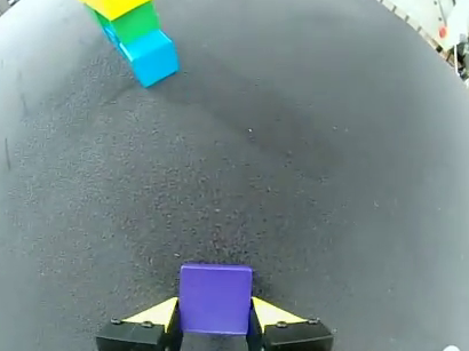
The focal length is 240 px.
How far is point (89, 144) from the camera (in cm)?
15.1
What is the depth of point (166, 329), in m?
0.082
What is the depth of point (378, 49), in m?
0.158
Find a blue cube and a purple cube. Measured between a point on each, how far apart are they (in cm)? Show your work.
Blue cube: at (150, 55), depth ~ 13.0 cm
Purple cube: at (214, 289), depth ~ 9.5 cm
Offset in the image plane ~ 14.0 cm
Depth offset = 13.0 - 9.5 = 3.5 cm
Straight-line distance = sqrt(offset in the image plane**2 + depth offset**2) = sqrt(14.0**2 + 3.5**2) = 14.4 cm
